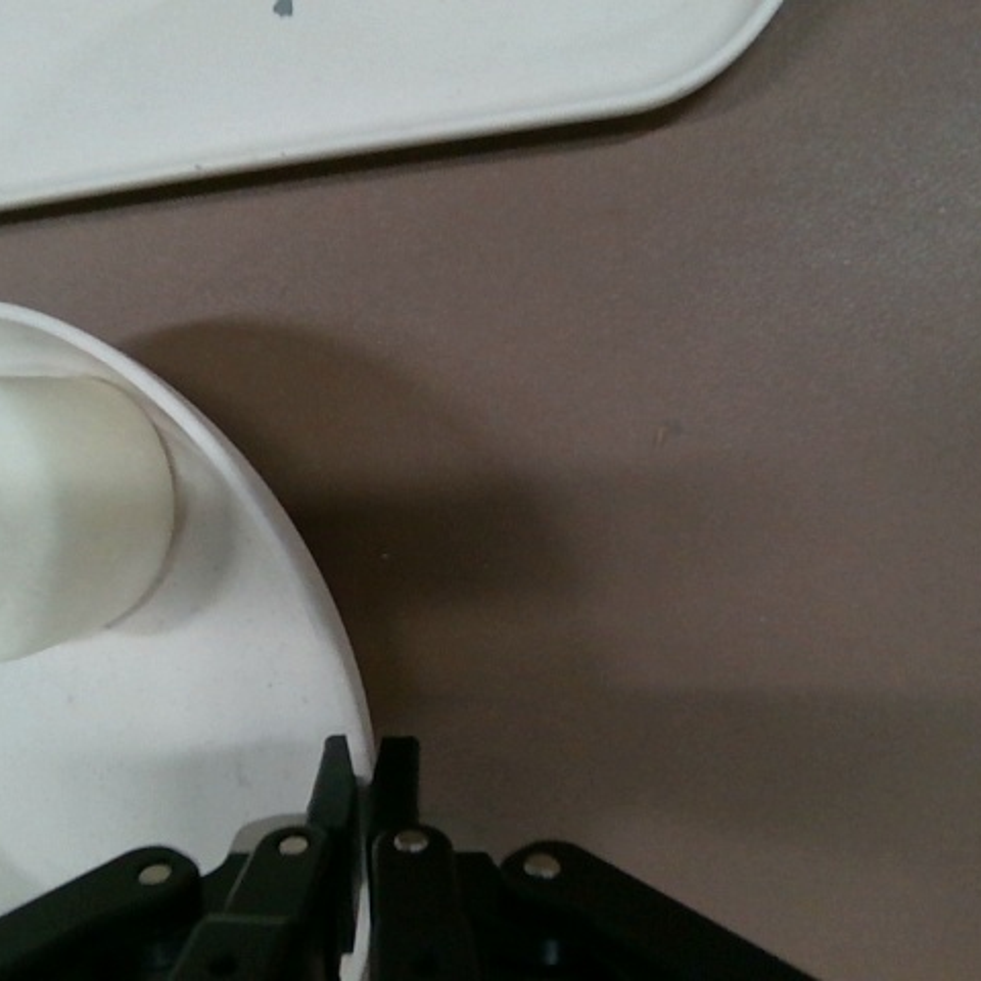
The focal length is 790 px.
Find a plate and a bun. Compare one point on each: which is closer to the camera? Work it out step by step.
Plate: at (72, 816), depth ≈ 21.8 cm
Bun: at (31, 511), depth ≈ 16.1 cm
Compare the depths: 16.1 < 21.8
Answer: bun
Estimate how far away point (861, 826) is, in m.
0.174
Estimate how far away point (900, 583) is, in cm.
16.6
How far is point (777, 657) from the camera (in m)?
0.175
